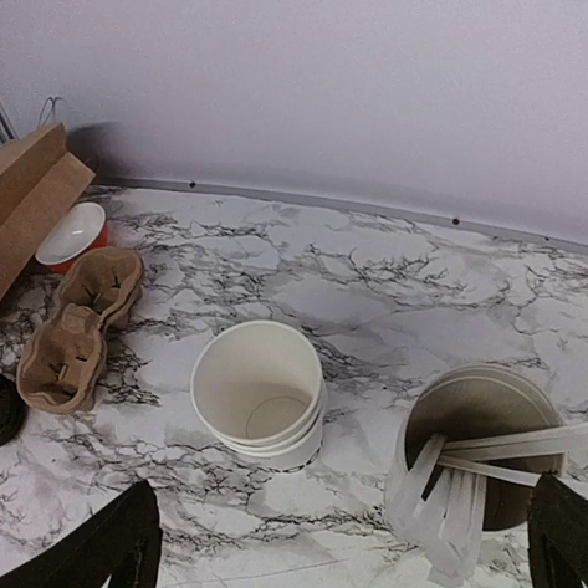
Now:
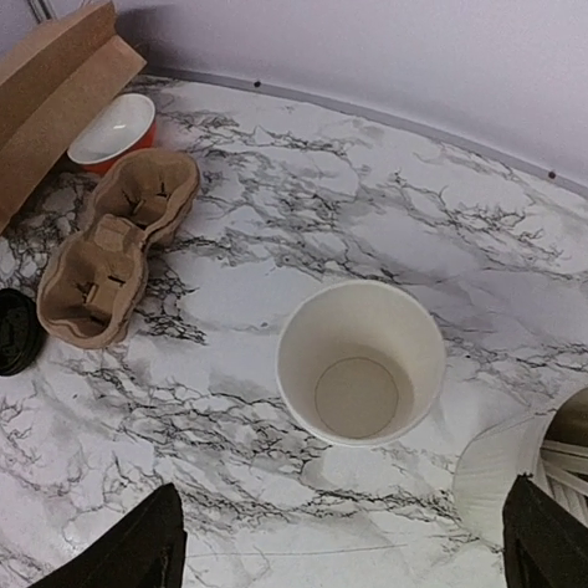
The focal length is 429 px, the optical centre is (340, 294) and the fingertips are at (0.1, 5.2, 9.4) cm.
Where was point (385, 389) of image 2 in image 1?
[306, 421]
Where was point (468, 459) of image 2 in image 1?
[392, 475]
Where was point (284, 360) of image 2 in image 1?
[202, 399]
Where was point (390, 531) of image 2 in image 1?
[332, 547]
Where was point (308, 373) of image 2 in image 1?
[235, 414]
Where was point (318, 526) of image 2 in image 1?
[267, 549]
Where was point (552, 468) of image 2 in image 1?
[461, 461]
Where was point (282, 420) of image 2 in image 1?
[227, 461]
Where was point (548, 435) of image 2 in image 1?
[458, 437]
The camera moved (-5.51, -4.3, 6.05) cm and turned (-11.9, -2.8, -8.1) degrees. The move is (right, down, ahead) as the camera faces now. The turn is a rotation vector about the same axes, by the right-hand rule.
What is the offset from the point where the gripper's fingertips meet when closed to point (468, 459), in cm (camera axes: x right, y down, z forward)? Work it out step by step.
Same point in image 1: (392, 475)
Lens distortion: too large to triangulate
Depth by eye ≈ 29.5 cm
Right of the camera ≈ 9.6 cm
Down from the camera ≈ 12.3 cm
Offset = (right, down, depth) - fingertips = (9.6, 12.3, 29.5) - (0.1, 5.2, 9.4) = (9.5, 7.1, 20.1) cm
If I closed now, would that point be between the fingertips? no
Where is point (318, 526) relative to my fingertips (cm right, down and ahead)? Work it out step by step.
Same point in image 1: (267, 549)
Lens distortion: too large to triangulate
Depth by eye ≈ 30.4 cm
Right of the camera ≈ -1.7 cm
Down from the camera ≈ 18.2 cm
Offset = (right, down, depth) - fingertips = (-1.7, 18.2, 30.4) - (0.1, 5.2, 9.4) = (-1.8, 13.0, 21.0) cm
If I closed now, would that point be between the fingertips? no
